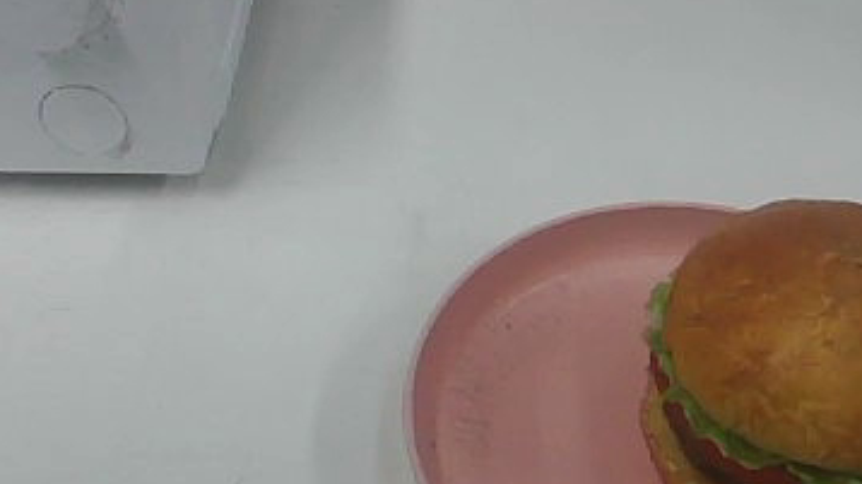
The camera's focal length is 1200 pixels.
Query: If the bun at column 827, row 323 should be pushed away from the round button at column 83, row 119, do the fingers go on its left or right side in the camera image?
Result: Left.
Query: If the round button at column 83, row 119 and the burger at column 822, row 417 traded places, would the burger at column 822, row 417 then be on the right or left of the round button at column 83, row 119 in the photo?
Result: Left.
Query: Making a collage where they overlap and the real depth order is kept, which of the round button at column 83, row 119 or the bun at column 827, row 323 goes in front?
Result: The bun.
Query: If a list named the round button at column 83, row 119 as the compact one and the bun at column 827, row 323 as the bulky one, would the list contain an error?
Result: No.
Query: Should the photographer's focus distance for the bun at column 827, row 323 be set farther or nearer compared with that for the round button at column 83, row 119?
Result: Nearer.
